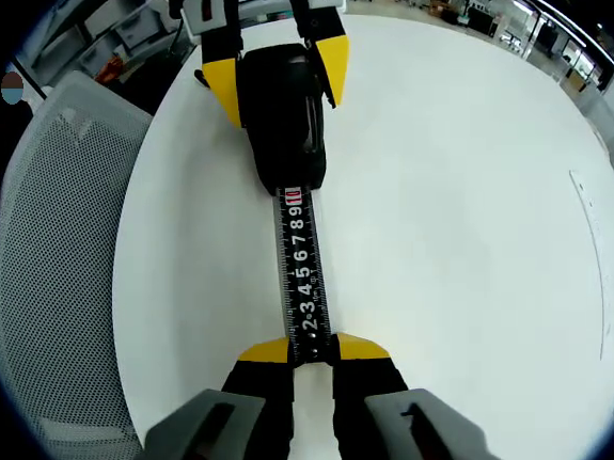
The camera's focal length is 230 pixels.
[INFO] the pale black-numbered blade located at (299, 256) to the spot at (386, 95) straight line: 7 in
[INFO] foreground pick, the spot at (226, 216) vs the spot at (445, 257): the spot at (445, 257)
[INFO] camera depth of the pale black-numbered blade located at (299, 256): 5 in
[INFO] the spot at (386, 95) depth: 8 in
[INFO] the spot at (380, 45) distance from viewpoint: 9 in
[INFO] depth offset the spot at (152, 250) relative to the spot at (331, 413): 2 in
